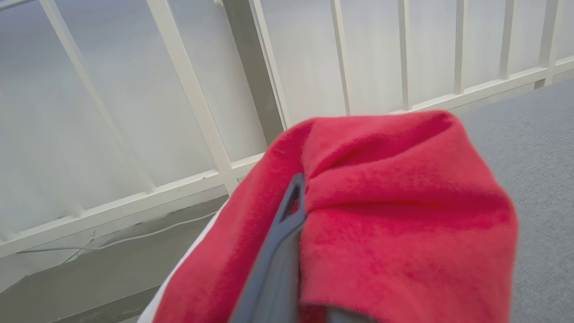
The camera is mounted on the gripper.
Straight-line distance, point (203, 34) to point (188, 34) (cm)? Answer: 4.3 centimetres
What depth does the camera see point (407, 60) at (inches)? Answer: 28.3 inches
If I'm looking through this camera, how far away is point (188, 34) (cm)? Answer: 82.0 centimetres
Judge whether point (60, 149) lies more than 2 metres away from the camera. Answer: no
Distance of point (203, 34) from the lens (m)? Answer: 0.832 metres
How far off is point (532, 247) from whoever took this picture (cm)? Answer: 21.9 centimetres
